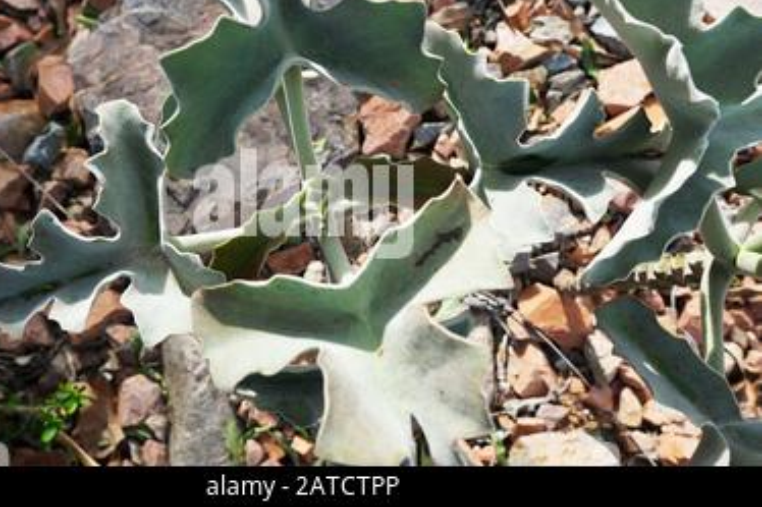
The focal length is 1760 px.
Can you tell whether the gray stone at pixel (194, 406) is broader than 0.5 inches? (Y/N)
Y
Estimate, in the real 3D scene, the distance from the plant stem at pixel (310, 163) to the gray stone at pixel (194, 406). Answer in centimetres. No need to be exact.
21 centimetres
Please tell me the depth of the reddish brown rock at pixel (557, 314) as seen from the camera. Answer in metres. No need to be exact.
0.86 metres
